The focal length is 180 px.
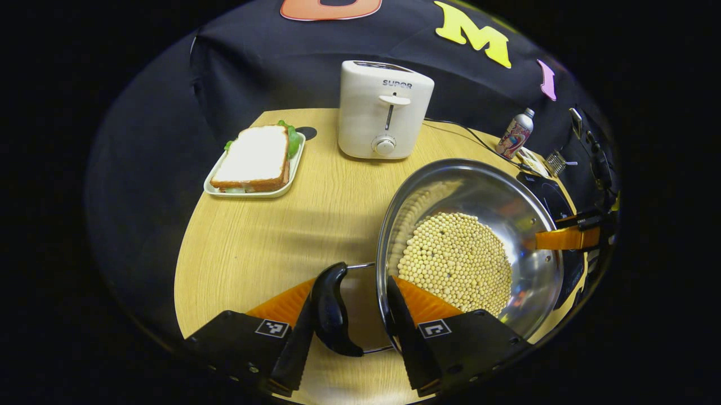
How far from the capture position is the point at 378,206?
0.213 meters

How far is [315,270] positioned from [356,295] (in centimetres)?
4.8

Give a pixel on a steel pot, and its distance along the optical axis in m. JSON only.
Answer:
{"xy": [467, 191], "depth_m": 0.196}

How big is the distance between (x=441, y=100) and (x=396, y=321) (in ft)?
1.958

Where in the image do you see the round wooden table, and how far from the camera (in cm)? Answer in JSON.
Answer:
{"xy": [270, 235], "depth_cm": 17.5}

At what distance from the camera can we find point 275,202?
0.654ft

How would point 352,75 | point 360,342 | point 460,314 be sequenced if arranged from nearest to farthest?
1. point 460,314
2. point 360,342
3. point 352,75

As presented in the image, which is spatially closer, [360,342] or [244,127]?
[360,342]

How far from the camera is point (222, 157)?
0.636ft

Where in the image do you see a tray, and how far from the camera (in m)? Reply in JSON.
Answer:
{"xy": [294, 168], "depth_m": 0.219}

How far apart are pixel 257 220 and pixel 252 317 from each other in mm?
141

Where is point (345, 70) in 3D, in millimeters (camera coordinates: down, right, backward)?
(-178, -16, -150)

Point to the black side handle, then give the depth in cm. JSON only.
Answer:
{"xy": [332, 309], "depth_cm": 9.6}

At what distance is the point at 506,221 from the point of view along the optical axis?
0.194 metres

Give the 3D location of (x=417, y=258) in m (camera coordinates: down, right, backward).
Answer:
(0.063, 0.062, -0.175)

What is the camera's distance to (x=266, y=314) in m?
0.075

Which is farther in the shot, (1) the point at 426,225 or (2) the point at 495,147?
(2) the point at 495,147

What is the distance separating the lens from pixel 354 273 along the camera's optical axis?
0.540ft

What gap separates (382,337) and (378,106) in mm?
279

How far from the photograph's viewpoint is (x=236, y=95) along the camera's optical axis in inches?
12.45

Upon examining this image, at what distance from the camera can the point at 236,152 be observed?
0.191 metres

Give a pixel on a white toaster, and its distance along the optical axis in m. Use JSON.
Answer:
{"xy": [385, 109], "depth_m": 0.180}
